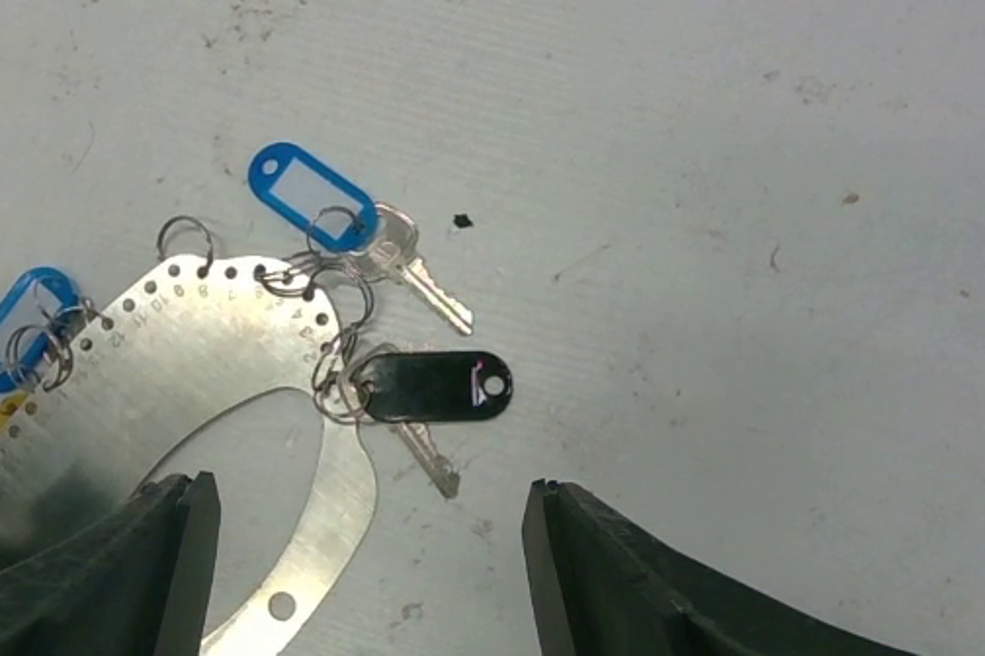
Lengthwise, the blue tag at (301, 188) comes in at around 2in.
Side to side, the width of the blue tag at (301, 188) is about 1in.
